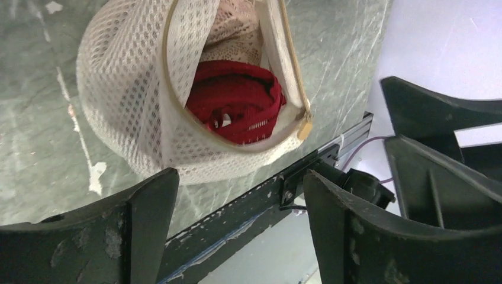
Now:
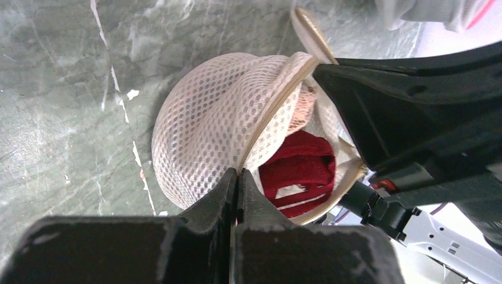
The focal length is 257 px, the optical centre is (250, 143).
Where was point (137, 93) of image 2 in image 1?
[60, 7]
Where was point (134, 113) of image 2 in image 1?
[57, 32]
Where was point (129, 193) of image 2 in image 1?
[54, 131]
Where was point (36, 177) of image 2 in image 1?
out of view
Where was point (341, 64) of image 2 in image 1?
out of view
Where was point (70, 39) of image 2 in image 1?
out of view
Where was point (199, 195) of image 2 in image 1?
[121, 110]
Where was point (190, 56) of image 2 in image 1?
out of view
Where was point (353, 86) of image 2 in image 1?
out of view
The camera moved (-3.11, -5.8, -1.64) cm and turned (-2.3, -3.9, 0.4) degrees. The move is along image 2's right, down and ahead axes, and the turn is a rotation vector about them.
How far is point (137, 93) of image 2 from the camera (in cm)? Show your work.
In image 1: (60, 7)
Lens distortion: small
With the camera's turn undone = (60, 7) rotated by (2.3, 3.9, -0.4) degrees = (81, 2)
Parallax in y = 2 - 93 = -91 px
Pixels from centre = 2 - 143 = -141 px
Depth = (focal length * move down - pixels from centre * move ahead) / parallax = (257 * (-5.8) - (-141) * (-1.64)) / (-91) = (-1490.6 - 231.24) / (-91) = -1721.84 / (-91) = 18.9 cm
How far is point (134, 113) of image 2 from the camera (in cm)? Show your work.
In image 1: (57, 32)
Lens distortion: small
With the camera's turn undone = (57, 32) rotated by (2.3, 3.9, -0.4) degrees = (79, 26)
Parallax in y = 26 - 113 = -87 px
Pixels from centre = 26 - 143 = -117 px
Depth = (focal length * move down - pixels from centre * move ahead) / parallax = (257 * (-5.8) - (-117) * (-1.64)) / (-87) = (-1490.6 - 191.88) / (-87) = -1682.48 / (-87) = 19.3 cm
